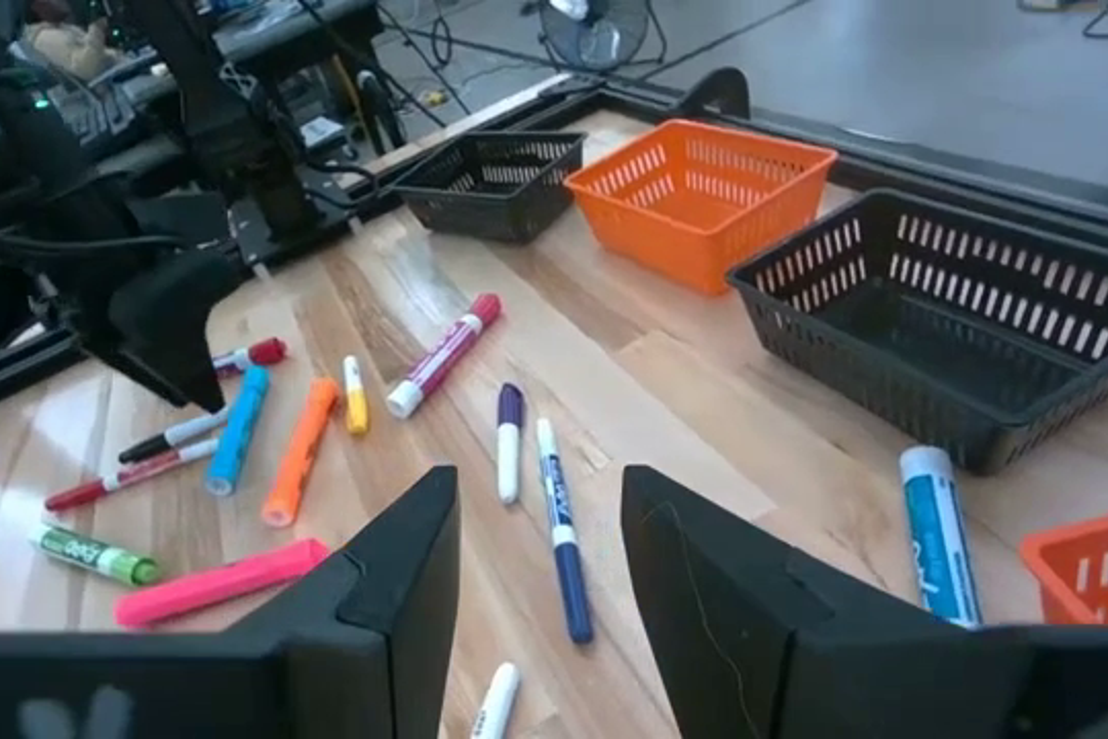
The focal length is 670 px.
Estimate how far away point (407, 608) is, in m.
0.066
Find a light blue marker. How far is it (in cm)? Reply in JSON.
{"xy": [234, 440], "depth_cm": 45.2}
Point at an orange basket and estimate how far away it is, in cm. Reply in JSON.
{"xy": [704, 191], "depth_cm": 52.0}
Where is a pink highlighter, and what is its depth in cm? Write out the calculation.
Location: (202, 588)
Edges: (115, 616), (326, 550)
Size in the image = √((326 − 115)² + (616 − 550)²) = 221 px
Actual size ≈ 12.0 cm
Distance from the camera = focal length × actual size ÷ size in the image = 670 × 12.0 ÷ 221 = 36.4 cm
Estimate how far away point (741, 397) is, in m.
0.360
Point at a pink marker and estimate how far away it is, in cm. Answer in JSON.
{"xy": [425, 376], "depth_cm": 43.9}
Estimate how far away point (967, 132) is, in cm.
204.3
